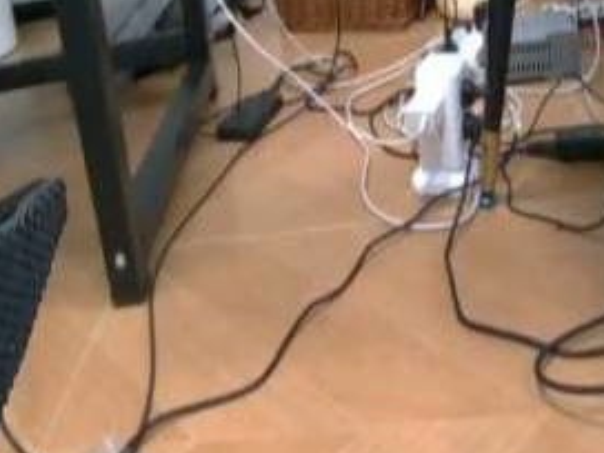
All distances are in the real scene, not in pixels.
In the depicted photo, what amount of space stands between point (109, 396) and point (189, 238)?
329 millimetres

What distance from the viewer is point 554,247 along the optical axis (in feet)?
3.33

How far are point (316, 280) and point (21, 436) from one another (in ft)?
1.39

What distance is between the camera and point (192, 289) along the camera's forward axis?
1.09 metres

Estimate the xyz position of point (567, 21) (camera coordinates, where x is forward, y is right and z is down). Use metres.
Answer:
(1.478, 0.549, -0.317)

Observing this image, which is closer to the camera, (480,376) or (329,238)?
(480,376)

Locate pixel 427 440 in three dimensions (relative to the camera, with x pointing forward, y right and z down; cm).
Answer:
(77.8, 13.6, 17.2)

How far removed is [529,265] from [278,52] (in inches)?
42.44

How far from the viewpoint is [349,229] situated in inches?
45.03

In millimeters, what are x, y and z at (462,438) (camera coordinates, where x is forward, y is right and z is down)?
(773, 173, 169)

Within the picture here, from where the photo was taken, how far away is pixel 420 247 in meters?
1.07

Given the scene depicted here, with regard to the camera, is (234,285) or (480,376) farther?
(234,285)

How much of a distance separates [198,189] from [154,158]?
4.15 inches

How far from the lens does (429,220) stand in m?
1.13

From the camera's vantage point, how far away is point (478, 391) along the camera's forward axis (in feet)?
2.69

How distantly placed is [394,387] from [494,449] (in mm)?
136

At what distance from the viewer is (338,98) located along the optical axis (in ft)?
5.19

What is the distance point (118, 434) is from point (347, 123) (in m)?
0.76

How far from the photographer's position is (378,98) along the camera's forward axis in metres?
1.55

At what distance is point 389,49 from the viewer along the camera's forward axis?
70.27 inches
